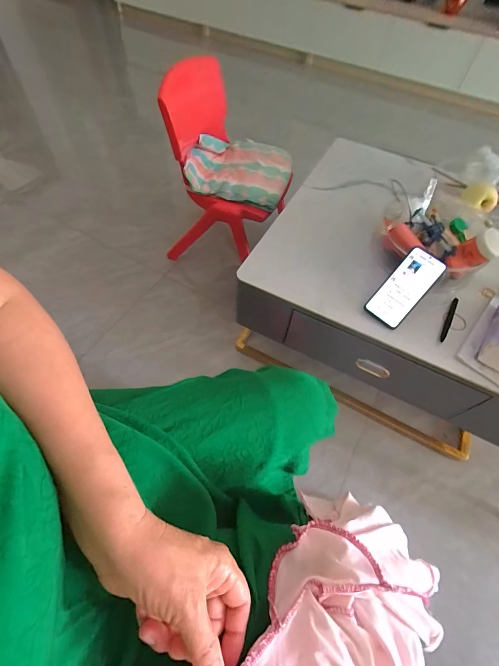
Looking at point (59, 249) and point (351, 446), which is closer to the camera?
point (351, 446)

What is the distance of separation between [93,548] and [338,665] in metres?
0.20

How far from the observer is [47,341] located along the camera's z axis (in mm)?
262

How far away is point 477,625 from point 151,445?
0.73 meters

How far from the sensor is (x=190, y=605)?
8.34 inches

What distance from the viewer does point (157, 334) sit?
101.4 centimetres

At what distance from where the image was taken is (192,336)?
101.0 centimetres

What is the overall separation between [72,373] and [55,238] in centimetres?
122.7

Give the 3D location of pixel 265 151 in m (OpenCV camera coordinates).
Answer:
(0.051, -0.580, 1.010)

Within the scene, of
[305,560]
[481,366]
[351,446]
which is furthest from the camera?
[351,446]

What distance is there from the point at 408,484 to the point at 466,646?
0.29 m

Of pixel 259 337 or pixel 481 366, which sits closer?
pixel 481 366

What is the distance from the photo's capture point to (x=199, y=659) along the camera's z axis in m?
0.21

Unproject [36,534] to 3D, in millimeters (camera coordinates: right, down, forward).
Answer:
(-131, 124, 194)

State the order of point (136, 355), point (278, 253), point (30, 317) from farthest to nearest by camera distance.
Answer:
point (136, 355) > point (278, 253) > point (30, 317)

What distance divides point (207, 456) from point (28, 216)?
1444 millimetres

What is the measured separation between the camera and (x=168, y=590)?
8.24 inches

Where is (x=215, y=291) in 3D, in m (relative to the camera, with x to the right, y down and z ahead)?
(-0.121, -0.148, 1.121)

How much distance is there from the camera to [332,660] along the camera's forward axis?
24.1 cm

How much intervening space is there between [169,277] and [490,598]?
1180 mm

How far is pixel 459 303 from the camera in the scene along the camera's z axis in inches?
26.58

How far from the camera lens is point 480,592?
0.64 m

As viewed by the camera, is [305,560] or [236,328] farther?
[236,328]
